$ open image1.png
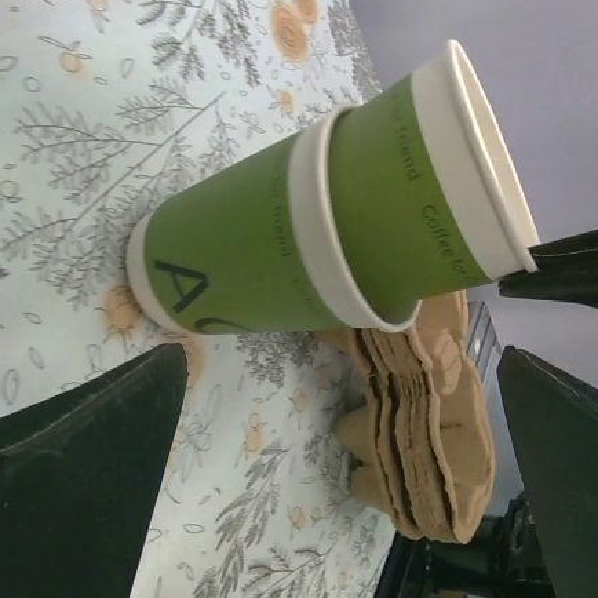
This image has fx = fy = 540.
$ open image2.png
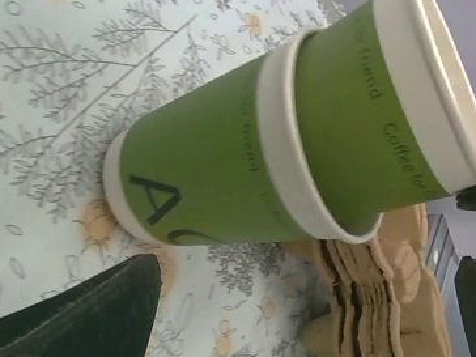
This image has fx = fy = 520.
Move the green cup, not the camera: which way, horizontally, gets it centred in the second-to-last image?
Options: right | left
left

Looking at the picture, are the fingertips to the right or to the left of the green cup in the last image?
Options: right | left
left

